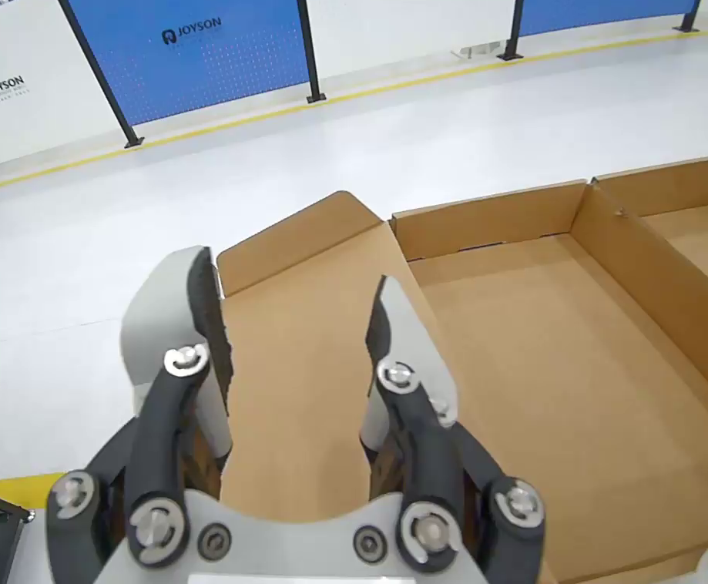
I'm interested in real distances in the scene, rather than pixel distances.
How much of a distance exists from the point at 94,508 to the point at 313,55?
3.041 meters

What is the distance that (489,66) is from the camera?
8.682 ft

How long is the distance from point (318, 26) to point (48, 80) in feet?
6.476

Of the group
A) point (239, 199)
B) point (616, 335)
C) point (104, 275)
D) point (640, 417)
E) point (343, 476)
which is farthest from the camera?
point (239, 199)

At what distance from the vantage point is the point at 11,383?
1.163 meters

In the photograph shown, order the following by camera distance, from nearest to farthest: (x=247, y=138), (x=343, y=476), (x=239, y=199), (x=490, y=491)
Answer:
(x=490, y=491)
(x=343, y=476)
(x=239, y=199)
(x=247, y=138)

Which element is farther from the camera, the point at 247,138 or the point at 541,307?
the point at 247,138

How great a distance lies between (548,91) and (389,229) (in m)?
2.463

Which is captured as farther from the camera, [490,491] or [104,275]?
[104,275]

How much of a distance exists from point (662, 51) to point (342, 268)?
11.067ft

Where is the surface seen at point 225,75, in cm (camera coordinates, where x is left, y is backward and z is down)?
(94.0, -257.0, -161.4)

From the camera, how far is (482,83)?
8.075 ft

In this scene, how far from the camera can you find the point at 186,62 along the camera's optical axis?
8.043 ft

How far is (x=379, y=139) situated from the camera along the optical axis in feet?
6.975

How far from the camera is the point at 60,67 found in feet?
7.186

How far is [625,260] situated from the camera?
390mm

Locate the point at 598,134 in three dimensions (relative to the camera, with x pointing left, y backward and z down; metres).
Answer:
(-1.166, -1.902, -0.755)

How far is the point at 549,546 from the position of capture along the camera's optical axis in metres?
0.247

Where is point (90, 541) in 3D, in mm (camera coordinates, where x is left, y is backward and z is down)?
(47, -58, 45)

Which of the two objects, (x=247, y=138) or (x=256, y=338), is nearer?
(x=256, y=338)

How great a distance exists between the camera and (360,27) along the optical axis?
8.154ft

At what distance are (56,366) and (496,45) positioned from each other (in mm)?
3354

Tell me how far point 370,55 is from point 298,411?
296.7 cm
